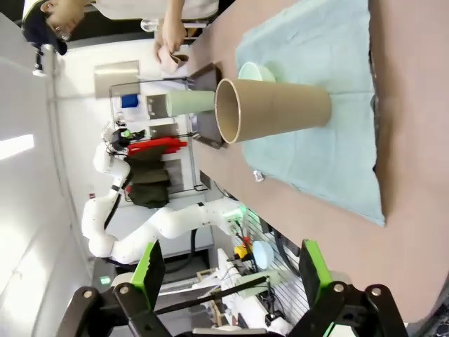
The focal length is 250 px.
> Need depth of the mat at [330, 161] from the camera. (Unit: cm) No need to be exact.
38 centimeters
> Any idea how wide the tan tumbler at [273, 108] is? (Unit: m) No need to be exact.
0.08 meters
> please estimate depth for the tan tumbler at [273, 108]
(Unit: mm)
309 millimeters
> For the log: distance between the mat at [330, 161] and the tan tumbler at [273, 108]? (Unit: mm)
136 millimeters
